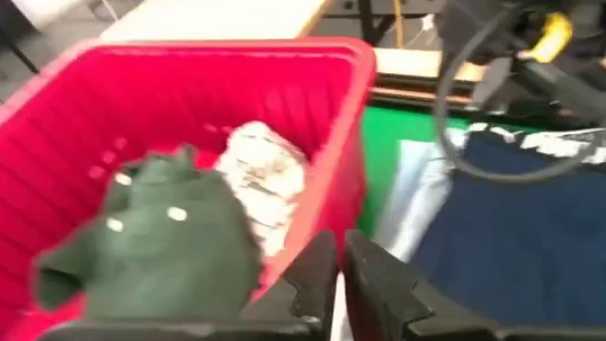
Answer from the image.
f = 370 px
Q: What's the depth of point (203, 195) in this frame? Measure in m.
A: 0.394
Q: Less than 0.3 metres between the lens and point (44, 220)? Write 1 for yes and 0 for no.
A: 0
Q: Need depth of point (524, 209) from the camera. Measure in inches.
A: 13.9
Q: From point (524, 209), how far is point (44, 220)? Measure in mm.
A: 578
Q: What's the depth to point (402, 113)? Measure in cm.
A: 59.4
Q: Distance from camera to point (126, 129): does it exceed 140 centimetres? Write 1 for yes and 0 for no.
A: 0
